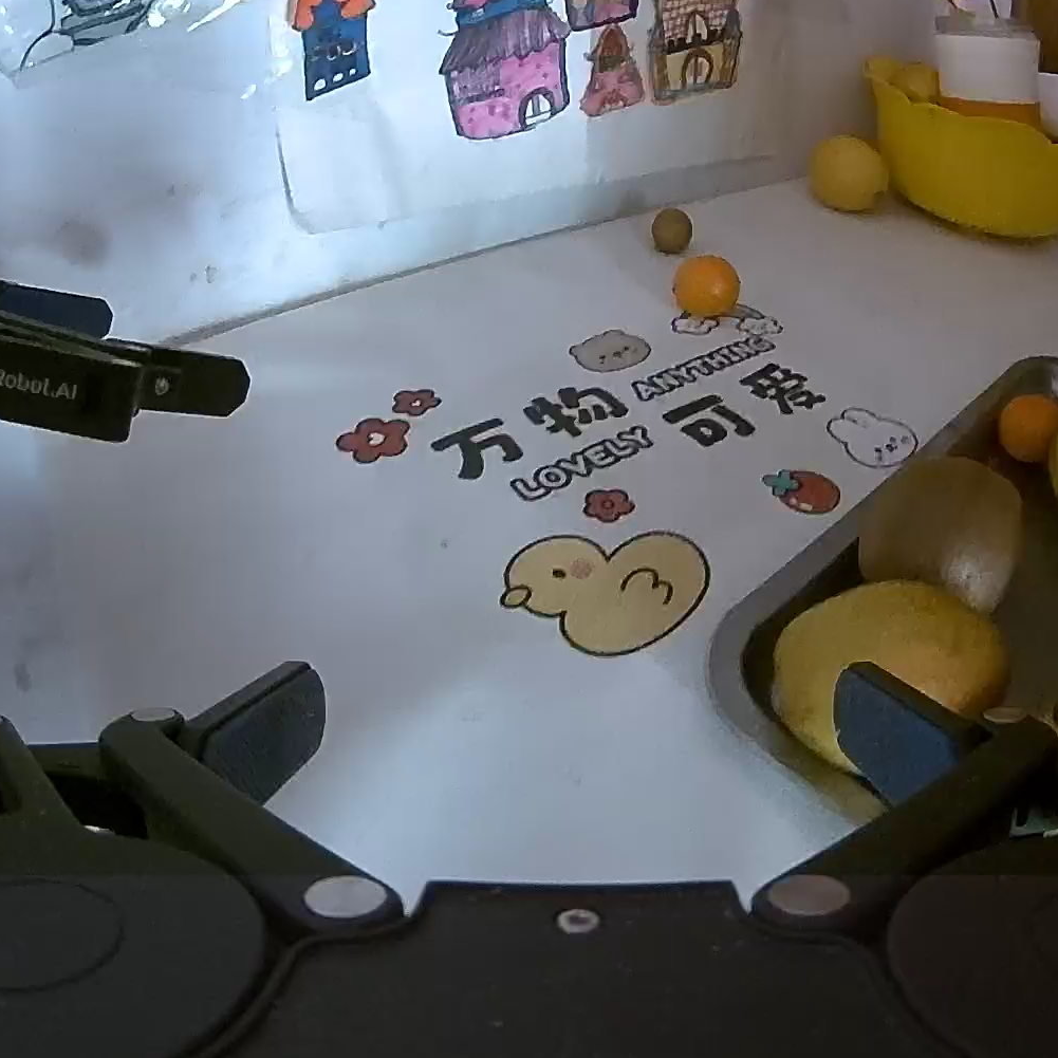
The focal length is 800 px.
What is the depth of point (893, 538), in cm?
24.0
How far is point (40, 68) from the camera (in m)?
0.269
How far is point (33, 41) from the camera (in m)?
0.259
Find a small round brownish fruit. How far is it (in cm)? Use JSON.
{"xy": [672, 229], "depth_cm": 46.7}
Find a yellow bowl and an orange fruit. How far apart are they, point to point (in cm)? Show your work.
Yellow bowl: pixel (1001, 177), depth ≈ 46.3 cm
Orange fruit: pixel (707, 286), depth ≈ 39.9 cm
Difference in the image plane ≈ 25.1 cm
Depth difference = 46.3 - 39.9 = 6.4 cm
Distance = sqrt(difference in the image plane^2 + depth difference^2) = sqrt(25.1^2 + 6.4^2) = 25.9 cm
